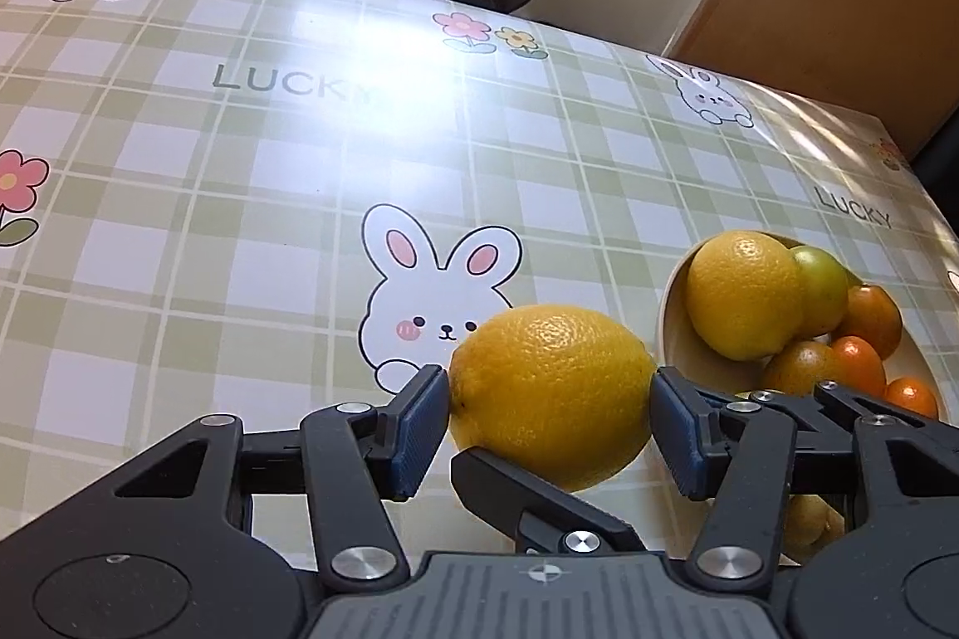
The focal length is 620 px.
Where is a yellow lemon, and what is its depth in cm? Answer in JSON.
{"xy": [746, 289], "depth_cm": 25.1}
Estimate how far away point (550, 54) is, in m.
0.414
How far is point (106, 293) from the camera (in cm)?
18.6
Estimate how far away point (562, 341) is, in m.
0.145
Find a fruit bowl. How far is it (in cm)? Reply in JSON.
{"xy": [681, 338], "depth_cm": 26.7}
